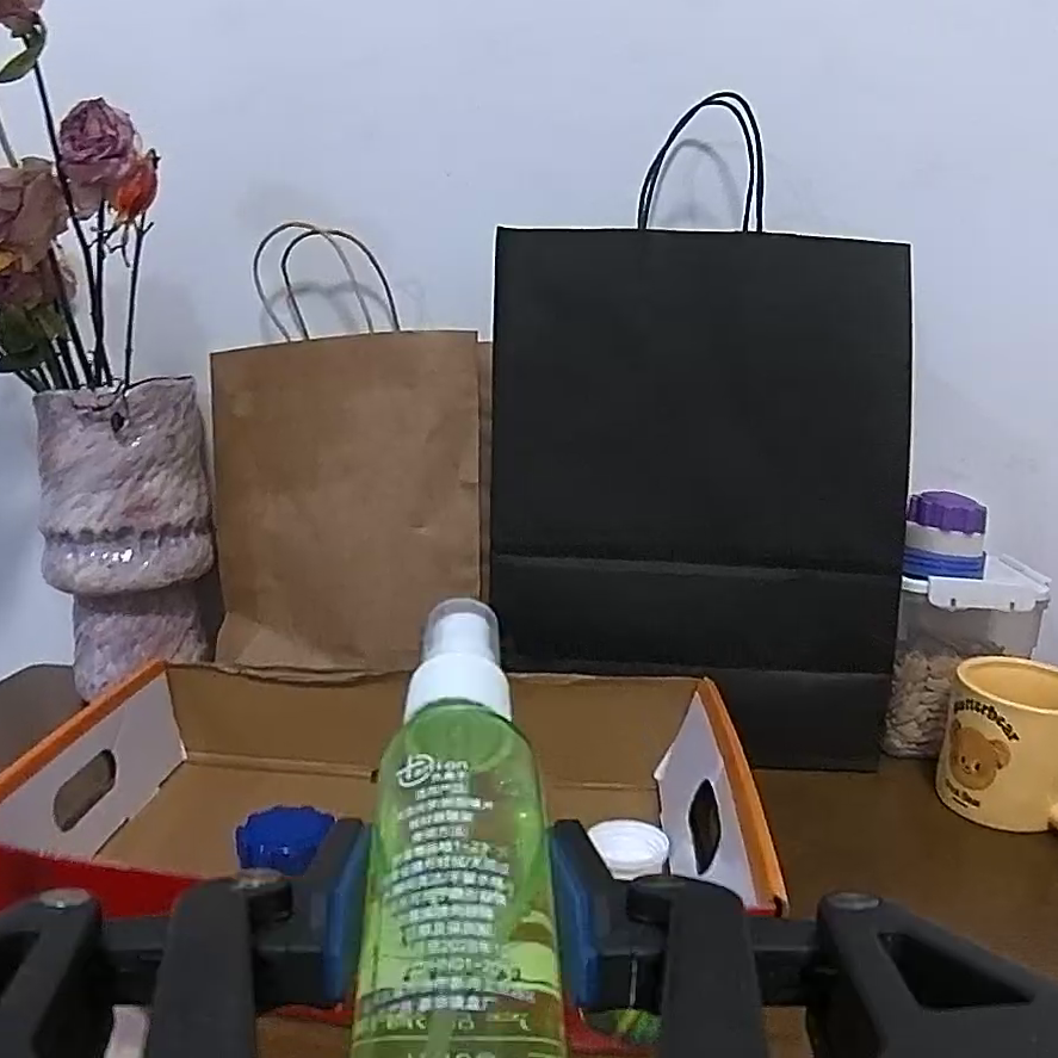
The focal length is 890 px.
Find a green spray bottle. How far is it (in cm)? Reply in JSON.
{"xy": [452, 845], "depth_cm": 11.6}
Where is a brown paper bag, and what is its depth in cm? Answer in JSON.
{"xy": [345, 496], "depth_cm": 59.8}
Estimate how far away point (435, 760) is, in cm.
13.1
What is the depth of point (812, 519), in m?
0.490
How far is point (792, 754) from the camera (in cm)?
52.7
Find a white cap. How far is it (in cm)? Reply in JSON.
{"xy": [631, 845], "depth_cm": 41.7}
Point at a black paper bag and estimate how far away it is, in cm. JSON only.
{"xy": [703, 484], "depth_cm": 50.2}
